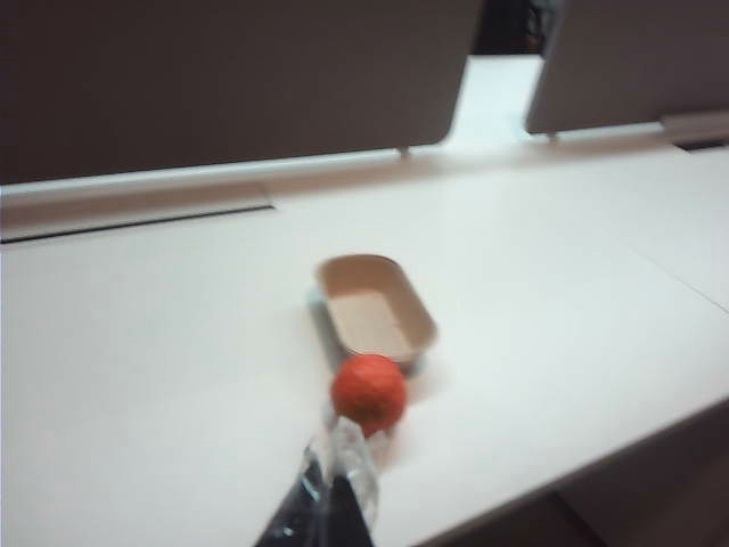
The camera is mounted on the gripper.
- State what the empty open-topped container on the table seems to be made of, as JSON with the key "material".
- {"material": "paper or cardboard"}
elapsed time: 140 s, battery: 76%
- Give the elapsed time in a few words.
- 140 seconds
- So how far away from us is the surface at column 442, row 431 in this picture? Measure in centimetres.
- In this image, the depth of the surface at column 442, row 431 is roughly 51.5 cm.
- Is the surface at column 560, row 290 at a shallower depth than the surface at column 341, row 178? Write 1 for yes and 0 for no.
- 1
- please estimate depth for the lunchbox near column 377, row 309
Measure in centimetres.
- The distance from the camera to the lunchbox near column 377, row 309 is 65.2 cm.
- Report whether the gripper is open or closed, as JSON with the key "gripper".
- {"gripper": "closed"}
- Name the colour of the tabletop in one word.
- White
